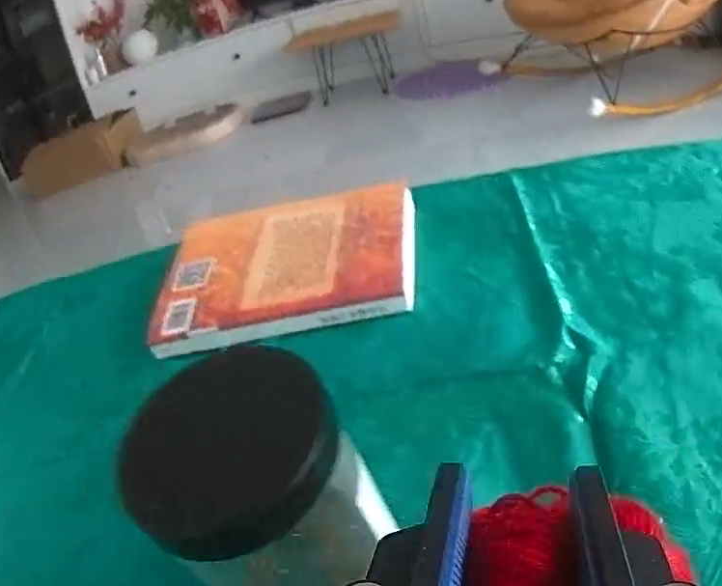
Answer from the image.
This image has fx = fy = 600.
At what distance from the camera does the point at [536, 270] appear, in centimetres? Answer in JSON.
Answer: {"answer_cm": 40.2}
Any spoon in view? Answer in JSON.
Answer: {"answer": false}
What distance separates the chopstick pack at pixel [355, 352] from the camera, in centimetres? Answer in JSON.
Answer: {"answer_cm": null}
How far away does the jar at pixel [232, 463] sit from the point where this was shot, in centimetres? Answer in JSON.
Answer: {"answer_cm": 18.7}
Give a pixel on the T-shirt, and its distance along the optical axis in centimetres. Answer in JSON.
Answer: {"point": null, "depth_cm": null}
